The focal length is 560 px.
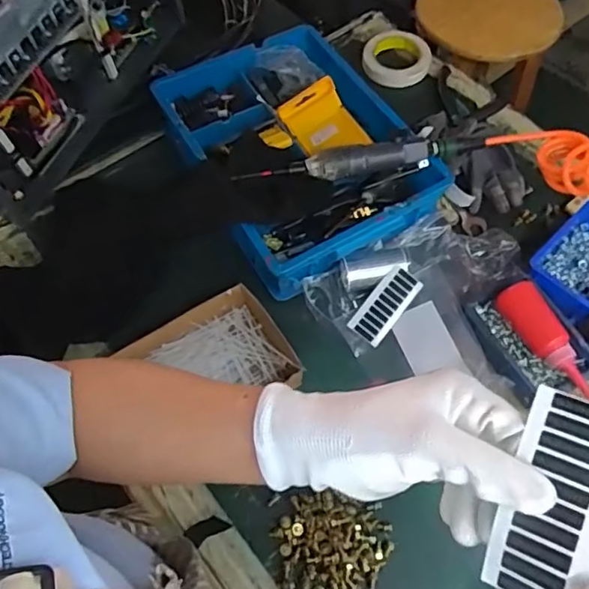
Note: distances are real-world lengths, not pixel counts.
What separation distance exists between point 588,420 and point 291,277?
0.471 metres

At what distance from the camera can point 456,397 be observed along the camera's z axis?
0.286 metres

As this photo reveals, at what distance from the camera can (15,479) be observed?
262 millimetres

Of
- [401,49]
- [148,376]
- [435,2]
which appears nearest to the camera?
[148,376]

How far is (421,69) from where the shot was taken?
3.038 feet

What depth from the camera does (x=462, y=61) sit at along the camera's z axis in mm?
1119

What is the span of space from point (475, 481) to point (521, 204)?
2.054 ft

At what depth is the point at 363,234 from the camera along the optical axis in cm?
69.8

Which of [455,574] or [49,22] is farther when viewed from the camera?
[49,22]

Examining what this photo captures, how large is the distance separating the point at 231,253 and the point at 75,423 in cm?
41.8

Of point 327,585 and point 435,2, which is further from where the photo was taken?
point 435,2

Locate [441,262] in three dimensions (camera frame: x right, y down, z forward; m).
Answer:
(0.200, -0.043, 0.756)

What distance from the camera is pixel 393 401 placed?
0.930ft

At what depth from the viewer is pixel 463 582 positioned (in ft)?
1.848

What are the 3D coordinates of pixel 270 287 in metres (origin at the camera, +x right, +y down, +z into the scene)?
(-0.031, -0.009, 0.720)

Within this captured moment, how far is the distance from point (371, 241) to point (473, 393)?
0.453m

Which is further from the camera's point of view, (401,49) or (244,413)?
(401,49)

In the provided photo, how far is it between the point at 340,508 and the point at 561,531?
1.204 feet

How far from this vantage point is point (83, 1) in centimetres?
78.6

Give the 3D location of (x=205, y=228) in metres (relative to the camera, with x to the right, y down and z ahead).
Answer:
(-0.116, -0.086, 0.725)

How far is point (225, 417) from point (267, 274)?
0.407 metres

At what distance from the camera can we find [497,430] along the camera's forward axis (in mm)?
280

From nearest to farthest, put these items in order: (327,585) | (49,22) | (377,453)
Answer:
(377,453), (327,585), (49,22)
